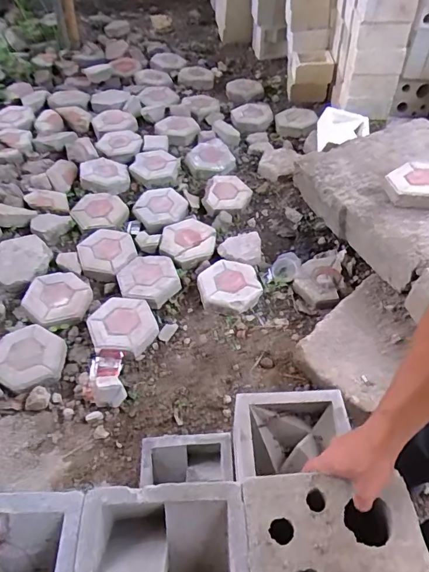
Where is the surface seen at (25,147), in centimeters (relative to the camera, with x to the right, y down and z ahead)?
(-77.6, -56.9, 179.2)

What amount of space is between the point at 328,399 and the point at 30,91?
1.962 metres

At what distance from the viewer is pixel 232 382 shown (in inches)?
50.03

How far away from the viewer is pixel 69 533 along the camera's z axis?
0.518 meters

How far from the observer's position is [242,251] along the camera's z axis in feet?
5.018

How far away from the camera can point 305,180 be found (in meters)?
1.698

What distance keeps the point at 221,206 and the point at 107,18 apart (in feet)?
4.715

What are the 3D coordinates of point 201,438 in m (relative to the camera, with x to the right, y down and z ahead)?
(-0.028, 0.336, 0.964)

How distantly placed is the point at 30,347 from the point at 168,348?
39.9 centimetres

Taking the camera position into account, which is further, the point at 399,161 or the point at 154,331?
the point at 399,161

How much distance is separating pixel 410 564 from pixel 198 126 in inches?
74.02

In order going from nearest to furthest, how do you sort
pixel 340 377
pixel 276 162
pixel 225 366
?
pixel 340 377 → pixel 225 366 → pixel 276 162

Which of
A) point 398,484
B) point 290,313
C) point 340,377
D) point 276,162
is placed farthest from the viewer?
point 276,162

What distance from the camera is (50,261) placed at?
152.4 cm

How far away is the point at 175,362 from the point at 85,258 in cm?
50.0

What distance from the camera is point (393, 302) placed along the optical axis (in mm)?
1318

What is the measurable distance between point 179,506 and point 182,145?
165.0cm

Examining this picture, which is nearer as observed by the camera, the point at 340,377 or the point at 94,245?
the point at 340,377

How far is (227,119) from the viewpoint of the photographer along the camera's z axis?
85.07 inches

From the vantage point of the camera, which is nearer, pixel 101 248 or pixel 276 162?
pixel 101 248

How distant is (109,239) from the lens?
5.140 ft

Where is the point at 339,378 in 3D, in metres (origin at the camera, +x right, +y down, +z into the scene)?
(0.335, 0.249, 1.172)

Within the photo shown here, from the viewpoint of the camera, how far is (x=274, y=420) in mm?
819
